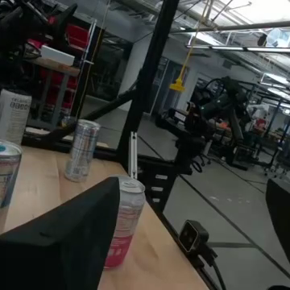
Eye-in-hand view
Prompt: In the end effector's frame, what's the up/down move from the current aim to the pink can at column 124, row 223? Spell it out.
Response: down sixteen centimetres

Prompt: If we only count the gripper's forward direction, how far is the pink can at column 124, row 223 from the fingertips? Spell it out.
Response: twenty centimetres

